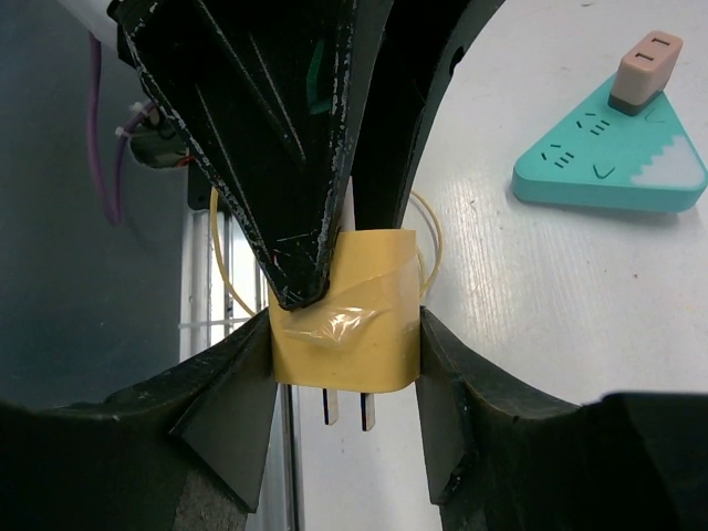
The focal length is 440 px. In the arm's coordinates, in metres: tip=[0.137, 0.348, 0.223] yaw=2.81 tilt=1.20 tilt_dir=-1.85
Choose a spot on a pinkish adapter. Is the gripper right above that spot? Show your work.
Pinkish adapter: pixel (647, 69)
Spot straight below the gripper: (347, 317)
Error right in the picture ≈ 0.194 m
Error up in the picture ≈ 0.202 m
Picture right, in the arm's axes = (cos(yaw), sin(yaw)) = (cos(2.81), sin(2.81)) = (-0.946, 0.326)
Picture up, in the arm's axes = (-sin(yaw), cos(yaw)) = (-0.326, -0.946)
Move = error right · picture right + error up · picture up = 0.194 · (-0.946, 0.326) + 0.202 · (-0.326, -0.946) = (-0.249, -0.128) m
Goal = tip + move = (0.137, 0.348) + (-0.249, -0.128) = (-0.112, 0.220) m
Distance to move = √((-0.249)² + (-0.128)²) = 0.280 m
Lined up (within 0.02 m)? 0.280 ≥ 0.02, so no
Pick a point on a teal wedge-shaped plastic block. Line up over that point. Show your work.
Teal wedge-shaped plastic block: pixel (603, 166)
Spot straight below the gripper: (347, 317)
Error right in the picture ≈ 0.168 m
Error up in the picture ≈ 0.147 m
Picture right, in the arm's axes = (cos(yaw), sin(yaw)) = (cos(2.81), sin(2.81)) = (-0.946, 0.326)
Picture up, in the arm's axes = (-sin(yaw), cos(yaw)) = (-0.326, -0.946)
Move = error right · picture right + error up · picture up = 0.168 · (-0.946, 0.326) + 0.147 · (-0.326, -0.946) = (-0.207, -0.084) m
Goal = tip + move = (0.137, 0.348) + (-0.207, -0.084) = (-0.070, 0.264) m
Distance to move = √((-0.207)² + (-0.084)²) = 0.223 m
Already lined up (within 0.02 m)? 0.223 ≥ 0.02, so no
